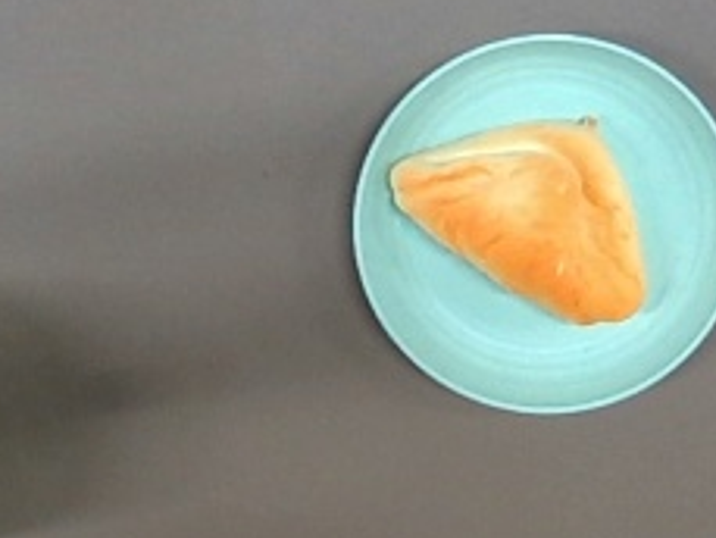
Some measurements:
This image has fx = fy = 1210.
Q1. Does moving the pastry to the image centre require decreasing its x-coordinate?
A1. Yes.

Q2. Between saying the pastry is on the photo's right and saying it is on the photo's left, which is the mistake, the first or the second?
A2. The second.

